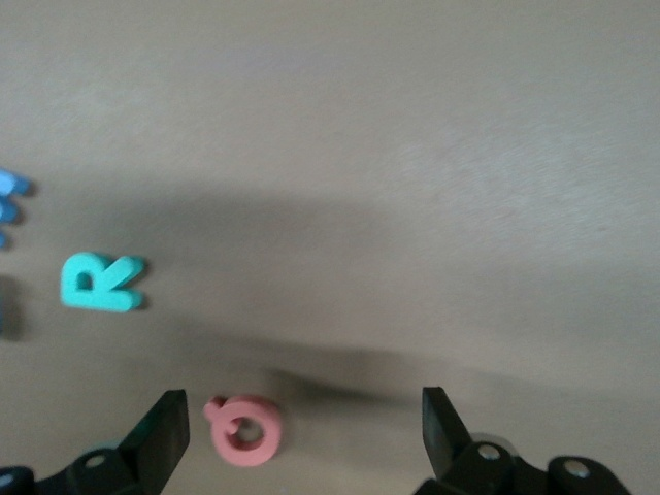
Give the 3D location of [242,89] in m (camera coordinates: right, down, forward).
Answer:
(-0.039, -0.071, 0.175)

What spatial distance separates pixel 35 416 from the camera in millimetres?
198

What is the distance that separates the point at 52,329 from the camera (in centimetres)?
19.3

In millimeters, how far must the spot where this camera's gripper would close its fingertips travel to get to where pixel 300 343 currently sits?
28

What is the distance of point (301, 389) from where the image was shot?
7.42 inches

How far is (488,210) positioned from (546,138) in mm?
39

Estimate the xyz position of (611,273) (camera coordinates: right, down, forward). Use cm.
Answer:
(12.3, 1.1, 17.4)

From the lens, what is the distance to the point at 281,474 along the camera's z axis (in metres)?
0.19

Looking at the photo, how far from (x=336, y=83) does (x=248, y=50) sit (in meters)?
0.04

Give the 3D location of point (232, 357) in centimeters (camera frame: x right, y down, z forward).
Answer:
(-4.7, 5.1, 18.9)

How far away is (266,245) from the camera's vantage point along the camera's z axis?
0.18 m

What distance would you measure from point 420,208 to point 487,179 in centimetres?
3.1

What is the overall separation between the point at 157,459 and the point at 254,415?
0.215 feet

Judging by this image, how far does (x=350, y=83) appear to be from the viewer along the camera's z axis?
0.566 feet

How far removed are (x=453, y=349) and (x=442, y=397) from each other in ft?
0.16

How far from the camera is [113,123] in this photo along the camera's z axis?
180 mm

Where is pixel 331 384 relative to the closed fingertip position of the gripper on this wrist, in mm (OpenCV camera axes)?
(10, 4, 23)

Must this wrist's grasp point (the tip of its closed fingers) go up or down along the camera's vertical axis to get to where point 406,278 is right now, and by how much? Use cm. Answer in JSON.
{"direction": "up", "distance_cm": 4.6}

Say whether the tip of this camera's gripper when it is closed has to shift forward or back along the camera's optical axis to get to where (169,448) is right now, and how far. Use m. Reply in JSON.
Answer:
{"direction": "back", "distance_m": 0.032}

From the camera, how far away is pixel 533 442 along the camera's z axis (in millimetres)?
184

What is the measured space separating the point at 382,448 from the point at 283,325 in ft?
0.25

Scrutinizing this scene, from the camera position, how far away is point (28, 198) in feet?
0.61
